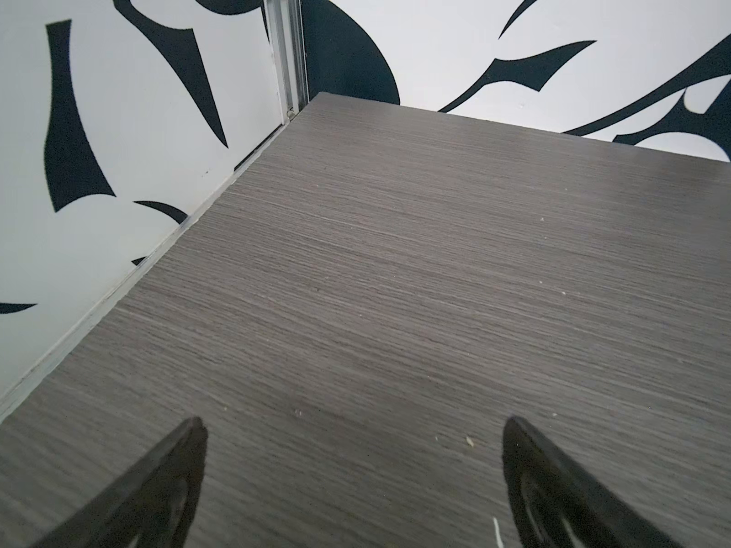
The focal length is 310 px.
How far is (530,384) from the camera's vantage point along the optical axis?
17.9cm

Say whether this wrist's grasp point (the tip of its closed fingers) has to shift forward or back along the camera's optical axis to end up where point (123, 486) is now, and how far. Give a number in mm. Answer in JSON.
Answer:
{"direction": "back", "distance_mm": 33}

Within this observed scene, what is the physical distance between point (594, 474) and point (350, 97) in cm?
44.9

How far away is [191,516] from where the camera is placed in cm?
9.7

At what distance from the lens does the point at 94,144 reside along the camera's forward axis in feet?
0.725

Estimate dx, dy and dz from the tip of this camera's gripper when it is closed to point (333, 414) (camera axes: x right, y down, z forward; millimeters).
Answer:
(-12, 22, 68)

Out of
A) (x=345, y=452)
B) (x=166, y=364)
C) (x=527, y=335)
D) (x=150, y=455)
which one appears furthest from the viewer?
(x=527, y=335)

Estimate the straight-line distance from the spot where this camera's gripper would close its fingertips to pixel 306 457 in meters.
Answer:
0.070

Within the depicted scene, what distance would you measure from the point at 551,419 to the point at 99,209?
342 millimetres

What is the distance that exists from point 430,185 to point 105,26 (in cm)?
27.9

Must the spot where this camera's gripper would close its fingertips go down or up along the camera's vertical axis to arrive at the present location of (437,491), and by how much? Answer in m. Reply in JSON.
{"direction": "down", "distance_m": 0.046}

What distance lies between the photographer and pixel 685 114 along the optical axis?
1.129 ft

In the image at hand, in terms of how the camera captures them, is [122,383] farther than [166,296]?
No

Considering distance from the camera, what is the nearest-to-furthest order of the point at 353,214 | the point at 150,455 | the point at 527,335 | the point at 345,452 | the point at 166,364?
the point at 150,455, the point at 345,452, the point at 166,364, the point at 527,335, the point at 353,214

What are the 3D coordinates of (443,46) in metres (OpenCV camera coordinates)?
(0.093, -0.255, 0.361)

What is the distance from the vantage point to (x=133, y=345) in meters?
0.182

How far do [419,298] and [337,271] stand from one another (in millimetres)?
61

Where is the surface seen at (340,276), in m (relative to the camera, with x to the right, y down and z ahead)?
(-0.018, 0.001, 0.221)

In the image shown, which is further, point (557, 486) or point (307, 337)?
point (307, 337)

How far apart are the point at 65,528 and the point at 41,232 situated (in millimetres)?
241

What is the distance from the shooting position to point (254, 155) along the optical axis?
16.00 inches

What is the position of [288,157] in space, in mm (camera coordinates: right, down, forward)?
(-80, -113, 309)

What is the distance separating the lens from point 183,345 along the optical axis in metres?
0.184

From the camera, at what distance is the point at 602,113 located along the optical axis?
1.193 feet

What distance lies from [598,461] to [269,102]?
18.52 inches

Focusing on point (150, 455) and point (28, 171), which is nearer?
point (150, 455)

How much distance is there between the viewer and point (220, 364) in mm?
178
